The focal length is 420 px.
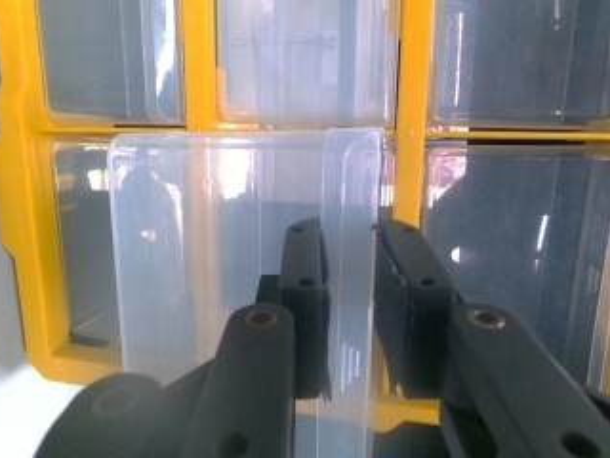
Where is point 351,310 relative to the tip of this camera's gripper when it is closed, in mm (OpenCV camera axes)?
(4, 20, 22)

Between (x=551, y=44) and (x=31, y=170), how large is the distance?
0.24 metres

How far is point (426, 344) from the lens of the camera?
8.5cm

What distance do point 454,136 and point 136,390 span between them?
0.15m

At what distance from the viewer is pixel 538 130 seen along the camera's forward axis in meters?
0.16

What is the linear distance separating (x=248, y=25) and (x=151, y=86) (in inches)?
2.03

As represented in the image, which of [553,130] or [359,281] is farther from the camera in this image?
[553,130]

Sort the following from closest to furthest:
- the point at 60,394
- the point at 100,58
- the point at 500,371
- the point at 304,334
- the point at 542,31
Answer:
1. the point at 500,371
2. the point at 304,334
3. the point at 542,31
4. the point at 100,58
5. the point at 60,394

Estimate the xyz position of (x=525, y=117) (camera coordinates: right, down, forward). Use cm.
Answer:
(8.9, -4.5, 16.4)

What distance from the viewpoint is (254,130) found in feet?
0.63

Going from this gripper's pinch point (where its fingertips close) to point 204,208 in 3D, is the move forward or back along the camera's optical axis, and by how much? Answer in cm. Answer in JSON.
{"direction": "forward", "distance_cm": 5.7}

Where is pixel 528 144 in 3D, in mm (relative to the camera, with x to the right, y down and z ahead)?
(92, -35, 167)

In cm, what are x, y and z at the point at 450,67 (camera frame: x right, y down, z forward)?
(5.9, -6.5, 16.6)

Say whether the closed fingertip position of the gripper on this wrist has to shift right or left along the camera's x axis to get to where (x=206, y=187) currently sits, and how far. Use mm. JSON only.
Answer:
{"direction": "left", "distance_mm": 51}

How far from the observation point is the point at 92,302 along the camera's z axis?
24.0 centimetres

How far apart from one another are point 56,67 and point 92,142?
41 mm

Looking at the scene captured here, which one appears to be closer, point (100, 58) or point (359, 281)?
point (359, 281)

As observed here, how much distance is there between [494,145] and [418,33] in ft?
0.18

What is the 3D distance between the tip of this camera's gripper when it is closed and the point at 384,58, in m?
0.10

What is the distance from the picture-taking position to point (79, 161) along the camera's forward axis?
219mm

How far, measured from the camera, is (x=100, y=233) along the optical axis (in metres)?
0.23

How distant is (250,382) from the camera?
0.201 feet

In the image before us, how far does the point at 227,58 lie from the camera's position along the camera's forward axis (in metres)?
0.19

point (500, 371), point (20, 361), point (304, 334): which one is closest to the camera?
point (500, 371)

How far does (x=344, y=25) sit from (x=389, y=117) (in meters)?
0.04

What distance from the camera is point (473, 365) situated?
0.07 metres

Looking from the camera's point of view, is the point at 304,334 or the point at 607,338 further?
the point at 607,338
